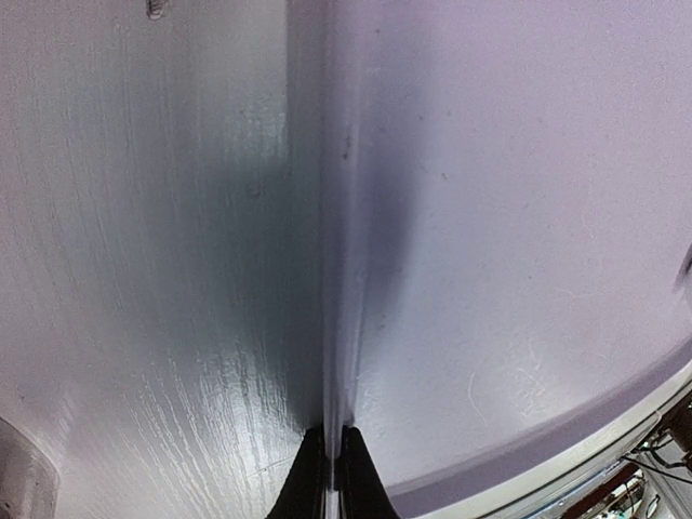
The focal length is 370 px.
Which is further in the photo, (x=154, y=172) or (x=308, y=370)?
(x=308, y=370)

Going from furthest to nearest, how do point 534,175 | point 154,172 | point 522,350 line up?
point 522,350 > point 534,175 > point 154,172

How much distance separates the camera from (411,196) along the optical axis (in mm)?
63

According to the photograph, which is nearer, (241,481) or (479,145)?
(479,145)

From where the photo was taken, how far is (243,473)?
9.9cm

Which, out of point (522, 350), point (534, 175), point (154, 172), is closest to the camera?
point (154, 172)

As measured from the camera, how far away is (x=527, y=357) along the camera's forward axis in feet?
0.337

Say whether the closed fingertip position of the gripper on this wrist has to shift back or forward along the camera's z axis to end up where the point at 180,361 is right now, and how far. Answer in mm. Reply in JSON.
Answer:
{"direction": "back", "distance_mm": 25}

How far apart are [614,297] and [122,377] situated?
14.9 centimetres

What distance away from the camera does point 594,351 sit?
0.392 ft

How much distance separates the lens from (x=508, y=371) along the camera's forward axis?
10.4 cm

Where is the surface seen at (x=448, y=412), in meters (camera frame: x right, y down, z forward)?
(0.035, 0.051, 0.106)

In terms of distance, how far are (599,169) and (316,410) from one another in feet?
0.308

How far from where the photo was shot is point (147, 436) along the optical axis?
3.14 inches

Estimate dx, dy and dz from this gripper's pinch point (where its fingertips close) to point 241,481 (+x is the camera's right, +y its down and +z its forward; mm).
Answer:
(-32, 23, 9)

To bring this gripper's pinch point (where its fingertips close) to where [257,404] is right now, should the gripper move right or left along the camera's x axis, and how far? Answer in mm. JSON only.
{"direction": "left", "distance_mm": 19}

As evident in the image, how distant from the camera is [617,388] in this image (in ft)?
0.519

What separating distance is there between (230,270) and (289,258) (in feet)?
0.034

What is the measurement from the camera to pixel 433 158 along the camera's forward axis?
0.061 meters

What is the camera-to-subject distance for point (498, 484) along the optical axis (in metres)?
0.146

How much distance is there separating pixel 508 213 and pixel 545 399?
0.328 ft

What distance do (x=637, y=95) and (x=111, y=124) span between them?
0.113 metres

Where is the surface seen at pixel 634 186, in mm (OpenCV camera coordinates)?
(85, -19, 80)

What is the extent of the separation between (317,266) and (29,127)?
0.054 meters

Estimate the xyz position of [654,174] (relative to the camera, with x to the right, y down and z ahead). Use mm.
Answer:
(96, -24, 81)

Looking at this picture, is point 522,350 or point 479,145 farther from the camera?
point 522,350

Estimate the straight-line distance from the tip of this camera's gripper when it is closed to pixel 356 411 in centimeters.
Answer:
1.1
